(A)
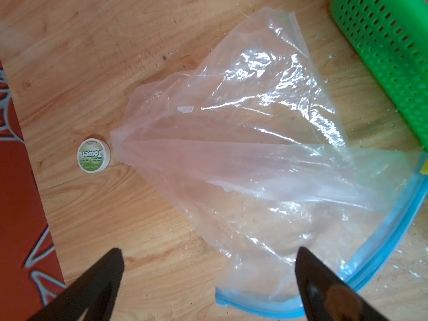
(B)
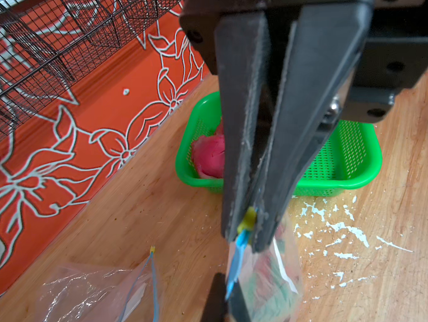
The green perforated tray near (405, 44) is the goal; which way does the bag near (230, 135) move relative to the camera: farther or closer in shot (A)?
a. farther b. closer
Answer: b. closer
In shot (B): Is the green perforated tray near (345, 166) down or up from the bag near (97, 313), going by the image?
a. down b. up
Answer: b. up
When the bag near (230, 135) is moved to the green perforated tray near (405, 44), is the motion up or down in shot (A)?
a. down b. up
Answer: b. up
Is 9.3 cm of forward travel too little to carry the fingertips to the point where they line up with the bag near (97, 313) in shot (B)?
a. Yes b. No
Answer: a. Yes
